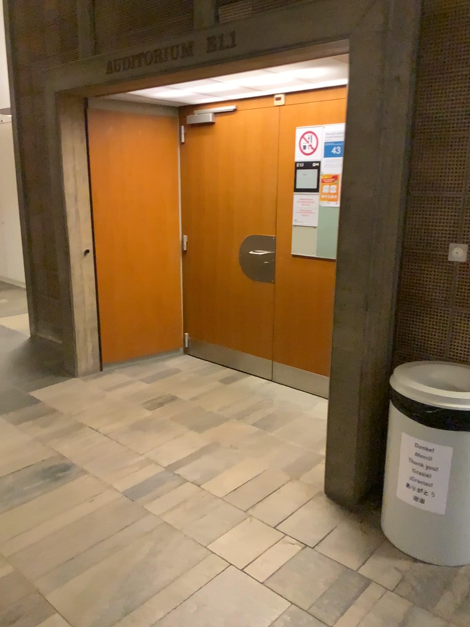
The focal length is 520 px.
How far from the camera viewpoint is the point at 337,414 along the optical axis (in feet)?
7.95

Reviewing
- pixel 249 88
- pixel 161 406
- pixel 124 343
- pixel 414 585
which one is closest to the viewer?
pixel 414 585

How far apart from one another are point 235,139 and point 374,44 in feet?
6.34

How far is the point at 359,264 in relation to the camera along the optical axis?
7.52 ft

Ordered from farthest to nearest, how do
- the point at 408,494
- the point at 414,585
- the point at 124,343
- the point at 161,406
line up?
the point at 124,343, the point at 161,406, the point at 408,494, the point at 414,585

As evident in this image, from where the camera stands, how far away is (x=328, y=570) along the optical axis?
2.06 meters

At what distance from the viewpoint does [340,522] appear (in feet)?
7.78

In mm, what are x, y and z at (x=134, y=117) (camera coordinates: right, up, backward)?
(-764, 1453, -3998)

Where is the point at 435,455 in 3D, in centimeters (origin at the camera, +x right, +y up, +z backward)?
(78, -58, -202)

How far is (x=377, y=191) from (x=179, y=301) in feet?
8.68

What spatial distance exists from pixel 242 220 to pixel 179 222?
0.73 m

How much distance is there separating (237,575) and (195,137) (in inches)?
129

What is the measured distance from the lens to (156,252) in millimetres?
4371

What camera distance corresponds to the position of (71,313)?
4.00m

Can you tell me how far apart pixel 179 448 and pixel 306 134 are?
2174 mm

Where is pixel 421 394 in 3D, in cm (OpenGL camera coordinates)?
(74, -35, -205)

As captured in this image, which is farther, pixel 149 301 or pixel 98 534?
pixel 149 301

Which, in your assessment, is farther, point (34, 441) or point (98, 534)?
point (34, 441)

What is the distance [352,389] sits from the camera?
2.38 metres

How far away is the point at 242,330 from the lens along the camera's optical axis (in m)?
4.22

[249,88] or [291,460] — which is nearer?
[291,460]

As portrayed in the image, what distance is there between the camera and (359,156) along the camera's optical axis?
2.18 m

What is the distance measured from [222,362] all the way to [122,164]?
70.7 inches
